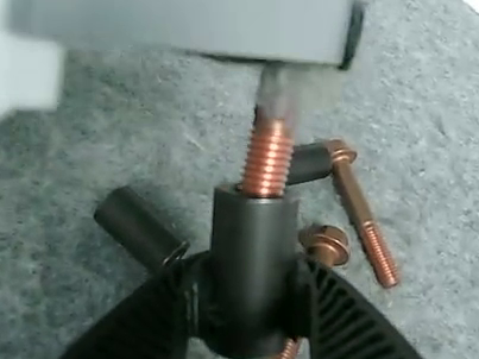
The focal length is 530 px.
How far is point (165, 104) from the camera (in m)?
0.255
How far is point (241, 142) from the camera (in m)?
0.258
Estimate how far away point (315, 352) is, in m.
0.096
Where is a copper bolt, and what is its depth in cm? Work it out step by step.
Pixel: (354, 202)
Endpoints: (335, 141), (388, 287)
Size in the image = √((388 − 335)² + (287 − 141)²) = 155 px
True size ≈ 7.4 cm
Depth = focal length × true size ÷ size in the image = 530 × 7.4 ÷ 155 = 25.3 cm
